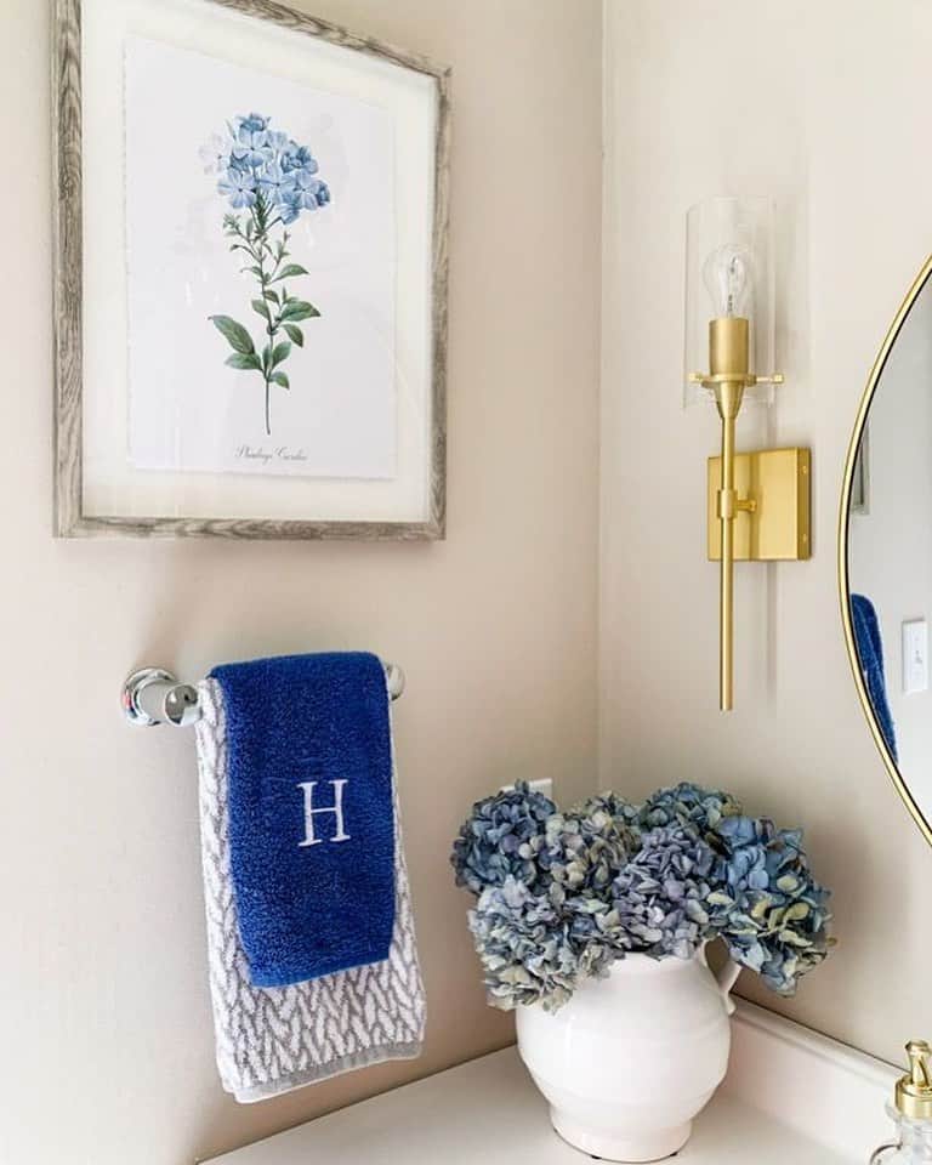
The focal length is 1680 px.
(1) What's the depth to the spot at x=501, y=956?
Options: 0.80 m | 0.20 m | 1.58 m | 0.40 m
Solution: 1.58 m
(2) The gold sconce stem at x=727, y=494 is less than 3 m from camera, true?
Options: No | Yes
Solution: Yes
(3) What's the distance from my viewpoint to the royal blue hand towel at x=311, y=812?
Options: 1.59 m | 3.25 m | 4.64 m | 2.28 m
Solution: 1.59 m
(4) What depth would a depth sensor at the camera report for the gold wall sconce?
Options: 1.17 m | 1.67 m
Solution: 1.67 m
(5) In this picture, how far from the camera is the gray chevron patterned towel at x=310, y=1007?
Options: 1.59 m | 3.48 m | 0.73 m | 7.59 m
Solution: 1.59 m
